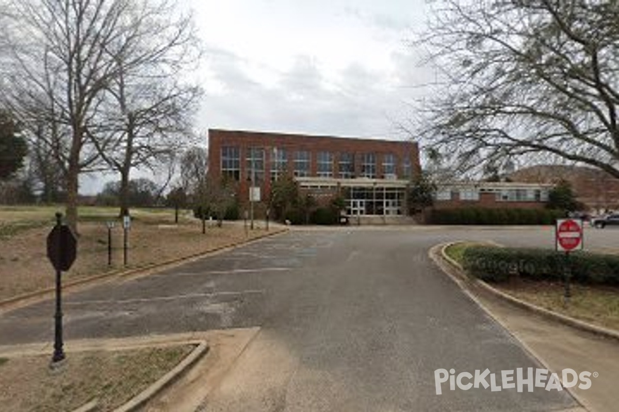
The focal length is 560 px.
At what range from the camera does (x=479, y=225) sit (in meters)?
54.7

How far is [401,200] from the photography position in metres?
65.1

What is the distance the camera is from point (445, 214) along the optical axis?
56.9 m

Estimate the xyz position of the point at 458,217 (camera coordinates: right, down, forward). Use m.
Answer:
(15.01, 1.17, 56.78)

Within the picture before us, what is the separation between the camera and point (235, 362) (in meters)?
8.23

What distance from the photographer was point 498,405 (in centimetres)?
624

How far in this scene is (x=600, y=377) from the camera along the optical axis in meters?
7.15

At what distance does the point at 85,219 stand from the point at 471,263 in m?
26.3

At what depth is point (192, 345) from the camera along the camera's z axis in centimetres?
904

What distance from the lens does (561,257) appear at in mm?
14180

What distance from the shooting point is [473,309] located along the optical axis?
1158 cm

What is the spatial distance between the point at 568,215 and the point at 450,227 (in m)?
13.4

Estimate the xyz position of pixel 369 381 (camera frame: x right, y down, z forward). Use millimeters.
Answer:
(749, 2207, 7074)

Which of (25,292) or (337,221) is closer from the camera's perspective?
(25,292)

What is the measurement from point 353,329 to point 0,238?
58.2 ft

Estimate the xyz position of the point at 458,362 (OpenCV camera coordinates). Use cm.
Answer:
(207, 217, 779)

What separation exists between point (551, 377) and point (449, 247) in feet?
57.3

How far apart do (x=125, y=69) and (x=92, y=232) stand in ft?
26.1

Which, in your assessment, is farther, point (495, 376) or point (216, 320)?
point (216, 320)

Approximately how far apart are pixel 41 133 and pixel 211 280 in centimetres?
1142

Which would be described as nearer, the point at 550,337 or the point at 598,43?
the point at 550,337

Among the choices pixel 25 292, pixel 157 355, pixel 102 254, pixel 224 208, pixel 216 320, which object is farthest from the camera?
pixel 224 208

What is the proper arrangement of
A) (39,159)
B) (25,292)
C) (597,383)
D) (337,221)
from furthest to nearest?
(337,221), (39,159), (25,292), (597,383)
